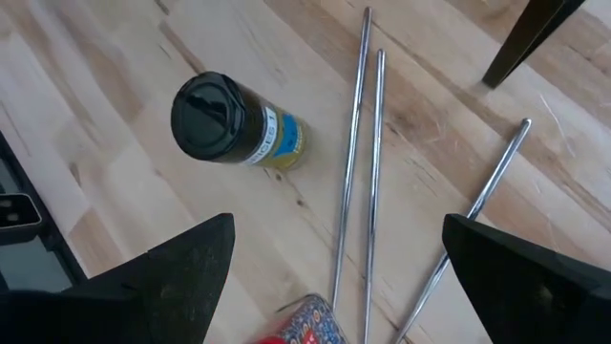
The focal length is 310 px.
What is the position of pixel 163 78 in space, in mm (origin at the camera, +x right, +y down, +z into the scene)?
(-142, -92, 296)

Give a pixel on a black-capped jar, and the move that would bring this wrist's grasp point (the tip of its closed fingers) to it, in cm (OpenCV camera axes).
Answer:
[234, 125], offset (-4.8, -4.2, 4.0)

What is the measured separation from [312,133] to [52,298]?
215 millimetres

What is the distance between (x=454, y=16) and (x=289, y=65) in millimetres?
127

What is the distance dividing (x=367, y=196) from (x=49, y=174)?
0.352 metres

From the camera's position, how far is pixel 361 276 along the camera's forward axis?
23.1 centimetres

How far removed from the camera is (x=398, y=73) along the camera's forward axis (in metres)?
0.228

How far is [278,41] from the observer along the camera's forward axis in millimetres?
259

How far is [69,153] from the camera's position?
0.332m

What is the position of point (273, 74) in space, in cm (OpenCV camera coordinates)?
(-3.2, -8.4, 26.0)

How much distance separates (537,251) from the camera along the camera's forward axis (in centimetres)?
7.5

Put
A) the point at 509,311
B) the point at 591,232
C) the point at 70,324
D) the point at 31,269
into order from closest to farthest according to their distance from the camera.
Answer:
1. the point at 70,324
2. the point at 509,311
3. the point at 591,232
4. the point at 31,269

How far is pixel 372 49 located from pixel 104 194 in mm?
294

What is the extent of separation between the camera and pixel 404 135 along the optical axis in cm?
22.5

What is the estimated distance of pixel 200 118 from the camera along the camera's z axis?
15.2 cm

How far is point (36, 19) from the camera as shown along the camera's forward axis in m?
0.357

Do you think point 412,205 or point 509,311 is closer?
point 509,311

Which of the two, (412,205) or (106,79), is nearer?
(412,205)
